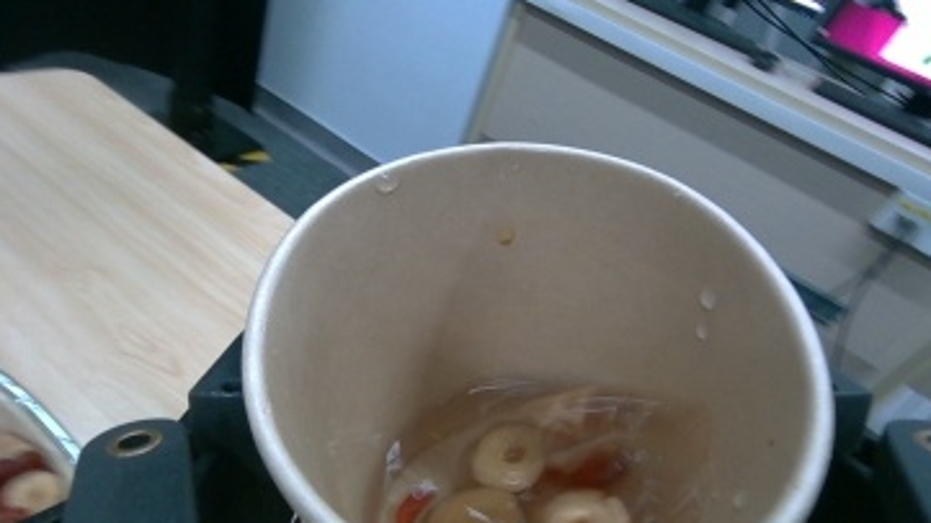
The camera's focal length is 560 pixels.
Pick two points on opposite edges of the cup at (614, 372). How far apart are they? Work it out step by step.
Physical span ≈ 7.0 cm
Opposite edges: (243, 369), (826, 374)
Span in the image = sqrt((826 - 243)^2 + (374 - 369)^2) = 583 px
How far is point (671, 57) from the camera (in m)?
1.184
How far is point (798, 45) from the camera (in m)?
1.482
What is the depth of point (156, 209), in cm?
47.7
